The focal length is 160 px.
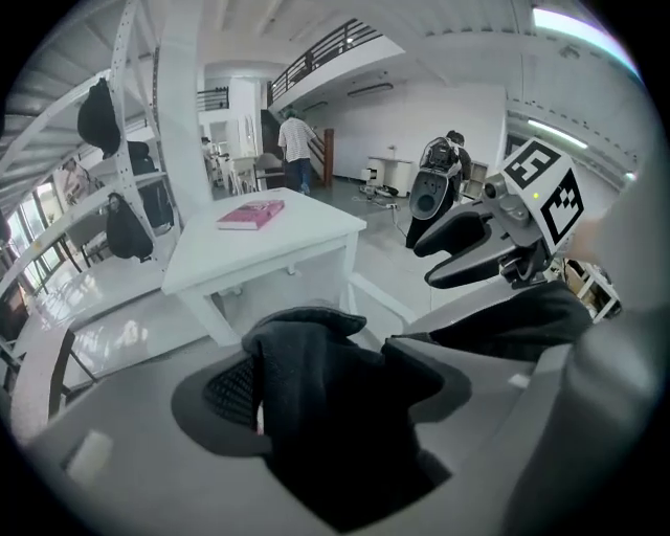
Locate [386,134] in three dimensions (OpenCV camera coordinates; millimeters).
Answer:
(1330, -3029, 2913)

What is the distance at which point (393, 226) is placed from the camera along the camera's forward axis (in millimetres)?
2469

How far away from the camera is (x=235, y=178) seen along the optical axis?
241.1cm

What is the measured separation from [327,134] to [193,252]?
389.4 centimetres

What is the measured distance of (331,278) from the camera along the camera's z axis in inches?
56.94

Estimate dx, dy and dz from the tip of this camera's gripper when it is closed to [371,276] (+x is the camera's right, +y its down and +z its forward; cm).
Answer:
(40.9, 6.8, 143.4)

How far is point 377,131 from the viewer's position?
119.49 inches

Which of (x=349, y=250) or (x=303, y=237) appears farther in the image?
(x=349, y=250)

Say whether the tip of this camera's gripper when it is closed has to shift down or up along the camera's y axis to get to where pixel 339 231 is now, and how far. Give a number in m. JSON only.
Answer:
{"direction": "up", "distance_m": 0.156}

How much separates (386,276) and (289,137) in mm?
2522

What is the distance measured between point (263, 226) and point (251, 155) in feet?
10.089

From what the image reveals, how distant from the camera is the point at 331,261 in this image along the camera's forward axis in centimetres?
166.4

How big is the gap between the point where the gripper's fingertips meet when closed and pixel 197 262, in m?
0.403

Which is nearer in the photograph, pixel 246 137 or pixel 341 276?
pixel 341 276

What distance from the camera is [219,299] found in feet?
3.860

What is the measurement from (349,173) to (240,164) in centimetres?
307.4

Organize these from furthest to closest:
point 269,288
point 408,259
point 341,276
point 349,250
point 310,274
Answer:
1. point 408,259
2. point 310,274
3. point 269,288
4. point 341,276
5. point 349,250

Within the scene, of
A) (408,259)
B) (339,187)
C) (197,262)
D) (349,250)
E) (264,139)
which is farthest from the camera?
(339,187)

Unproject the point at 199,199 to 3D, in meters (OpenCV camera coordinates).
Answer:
(-0.785, -0.396, 0.750)

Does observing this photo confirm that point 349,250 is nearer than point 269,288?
Yes

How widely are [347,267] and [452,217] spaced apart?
440 millimetres

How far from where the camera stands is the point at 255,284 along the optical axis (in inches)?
53.26

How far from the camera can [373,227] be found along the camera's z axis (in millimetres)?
2402

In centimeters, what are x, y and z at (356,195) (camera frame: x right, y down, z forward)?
(56.9, -147.2, 313.2)

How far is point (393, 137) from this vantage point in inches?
112.34

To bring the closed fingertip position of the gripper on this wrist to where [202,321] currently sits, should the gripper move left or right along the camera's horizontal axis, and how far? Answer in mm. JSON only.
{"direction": "left", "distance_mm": 363}

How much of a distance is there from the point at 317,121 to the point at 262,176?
388.4 cm
